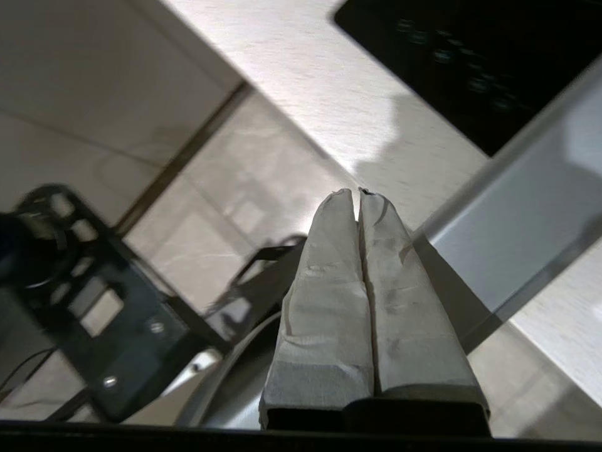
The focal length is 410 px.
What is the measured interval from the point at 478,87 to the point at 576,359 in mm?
259

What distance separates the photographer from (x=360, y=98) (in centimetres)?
39.9

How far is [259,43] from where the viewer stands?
16.85 inches

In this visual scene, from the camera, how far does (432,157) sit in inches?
14.88

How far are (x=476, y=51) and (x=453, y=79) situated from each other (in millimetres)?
33

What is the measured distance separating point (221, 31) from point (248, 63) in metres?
0.05

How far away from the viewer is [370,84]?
1.300 feet

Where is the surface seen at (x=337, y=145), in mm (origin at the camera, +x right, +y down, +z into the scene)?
(37, -80, 404)

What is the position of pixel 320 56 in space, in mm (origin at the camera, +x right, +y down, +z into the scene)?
(20, -174, 411)

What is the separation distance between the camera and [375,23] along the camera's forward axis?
15.51 inches

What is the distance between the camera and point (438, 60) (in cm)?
37.6

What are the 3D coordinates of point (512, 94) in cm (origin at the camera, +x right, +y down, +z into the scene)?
(19.2, -12.0, 35.6)

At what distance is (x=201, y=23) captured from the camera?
0.44m

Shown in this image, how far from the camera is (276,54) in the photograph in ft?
1.39

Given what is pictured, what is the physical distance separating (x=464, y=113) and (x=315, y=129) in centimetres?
14.4

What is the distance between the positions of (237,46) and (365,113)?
0.521ft

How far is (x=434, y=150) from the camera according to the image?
1.238 feet

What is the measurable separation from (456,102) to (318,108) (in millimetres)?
134
